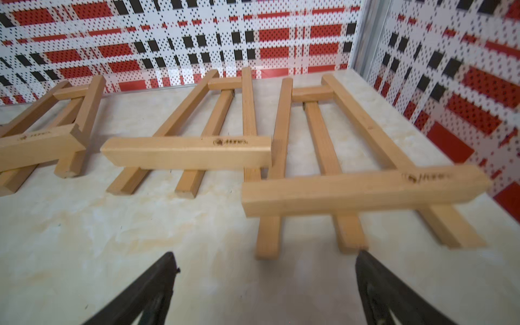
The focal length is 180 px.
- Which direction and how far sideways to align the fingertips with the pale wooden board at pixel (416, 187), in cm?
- Right 11.9 cm
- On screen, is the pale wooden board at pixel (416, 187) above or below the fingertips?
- Above
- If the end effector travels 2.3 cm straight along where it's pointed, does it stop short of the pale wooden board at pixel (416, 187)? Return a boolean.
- True
